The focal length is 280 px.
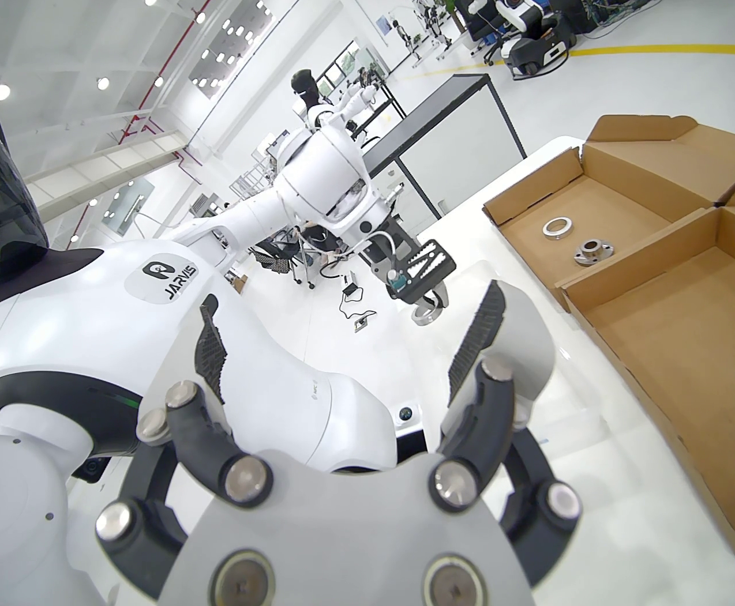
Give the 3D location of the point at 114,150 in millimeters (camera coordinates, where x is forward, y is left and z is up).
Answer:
(3998, 4112, 2461)

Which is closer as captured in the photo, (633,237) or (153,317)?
(153,317)

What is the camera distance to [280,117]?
4775 millimetres

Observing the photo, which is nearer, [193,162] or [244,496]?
[244,496]

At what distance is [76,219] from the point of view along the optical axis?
4.440 metres

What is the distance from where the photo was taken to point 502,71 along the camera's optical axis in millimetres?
3335

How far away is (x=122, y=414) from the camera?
0.272m

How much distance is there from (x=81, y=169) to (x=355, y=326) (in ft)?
15.462

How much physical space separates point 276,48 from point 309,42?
22.15 inches

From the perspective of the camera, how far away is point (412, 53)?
4.034 metres

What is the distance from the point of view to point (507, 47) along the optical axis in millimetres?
2769

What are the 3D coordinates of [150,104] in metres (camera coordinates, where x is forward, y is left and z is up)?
(4.404, 3.890, 3.539)

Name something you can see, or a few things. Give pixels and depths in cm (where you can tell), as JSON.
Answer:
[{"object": "hub", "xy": [590, 251], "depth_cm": 45.0}, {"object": "ring", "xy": [558, 226]}]

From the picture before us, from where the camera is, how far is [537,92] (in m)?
2.494

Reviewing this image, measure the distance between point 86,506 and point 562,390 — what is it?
448.6 centimetres

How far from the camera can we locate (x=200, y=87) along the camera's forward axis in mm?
4526

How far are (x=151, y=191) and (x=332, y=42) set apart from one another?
4.260 meters
